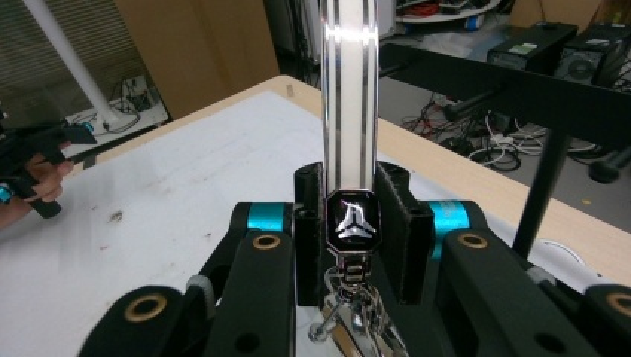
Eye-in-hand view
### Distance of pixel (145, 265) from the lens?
0.37 m

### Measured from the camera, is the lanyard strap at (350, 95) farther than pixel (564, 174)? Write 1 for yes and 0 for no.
0

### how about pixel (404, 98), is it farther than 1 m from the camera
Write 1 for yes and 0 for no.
1

